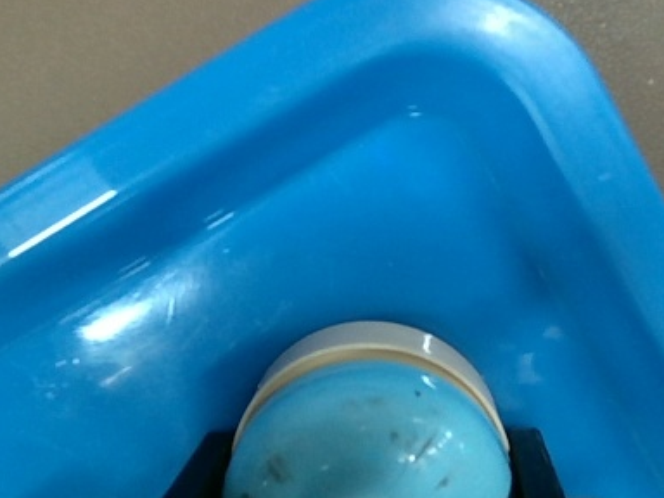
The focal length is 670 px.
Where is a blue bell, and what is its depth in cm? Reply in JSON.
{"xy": [370, 479], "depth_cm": 11.4}
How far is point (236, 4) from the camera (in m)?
0.147
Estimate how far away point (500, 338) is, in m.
0.153
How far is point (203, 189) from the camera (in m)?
0.131
